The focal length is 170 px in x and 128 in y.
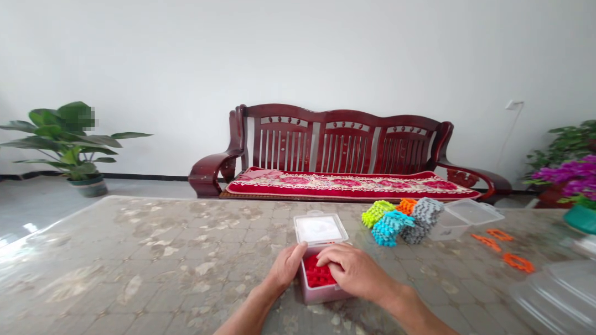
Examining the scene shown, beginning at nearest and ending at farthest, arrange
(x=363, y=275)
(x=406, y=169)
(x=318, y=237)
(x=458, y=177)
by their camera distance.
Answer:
1. (x=363, y=275)
2. (x=318, y=237)
3. (x=458, y=177)
4. (x=406, y=169)

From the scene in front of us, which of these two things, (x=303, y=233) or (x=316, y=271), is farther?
(x=303, y=233)

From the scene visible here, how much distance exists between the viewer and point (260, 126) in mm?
1364

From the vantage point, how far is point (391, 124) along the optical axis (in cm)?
134.6

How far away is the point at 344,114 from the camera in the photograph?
1.325m

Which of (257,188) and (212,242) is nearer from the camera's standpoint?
(212,242)

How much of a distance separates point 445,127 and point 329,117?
37.32 inches

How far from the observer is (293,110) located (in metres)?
1.298

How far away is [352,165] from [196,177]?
42.33 inches

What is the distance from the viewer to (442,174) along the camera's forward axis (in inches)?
51.94

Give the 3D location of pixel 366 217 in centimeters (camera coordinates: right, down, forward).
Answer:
(22.0, 21.2, 53.3)

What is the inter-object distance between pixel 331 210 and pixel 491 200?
107.3cm

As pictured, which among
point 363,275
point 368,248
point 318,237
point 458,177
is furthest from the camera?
point 458,177

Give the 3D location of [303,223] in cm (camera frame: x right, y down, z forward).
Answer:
(1.4, 19.0, 43.4)

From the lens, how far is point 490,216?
0.471 m

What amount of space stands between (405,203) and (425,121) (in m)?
1.284

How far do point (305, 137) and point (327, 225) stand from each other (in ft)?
3.539

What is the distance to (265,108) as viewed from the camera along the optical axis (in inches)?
50.36

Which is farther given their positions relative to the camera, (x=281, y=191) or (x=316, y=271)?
(x=281, y=191)

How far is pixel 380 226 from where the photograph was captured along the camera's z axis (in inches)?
18.18

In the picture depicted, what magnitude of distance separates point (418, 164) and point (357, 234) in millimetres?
1326

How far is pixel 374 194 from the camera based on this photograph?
0.989m

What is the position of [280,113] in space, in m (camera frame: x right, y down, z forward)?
(-0.125, -0.521, 1.310)
